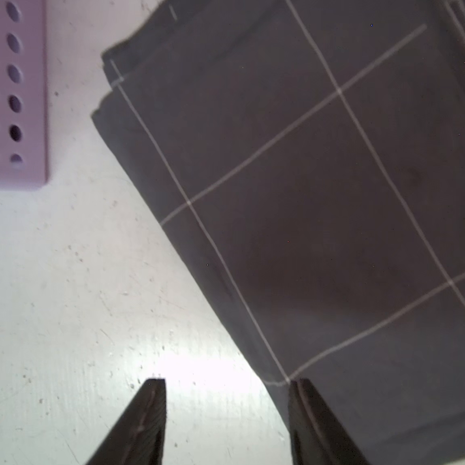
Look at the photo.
The cloth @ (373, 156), relative to the gripper: left side or right side?
Answer:
Right.
how much further does the gripper need to advance to be level with the cloth
Give it in centimeters.
Answer:
~7.1 centimeters.
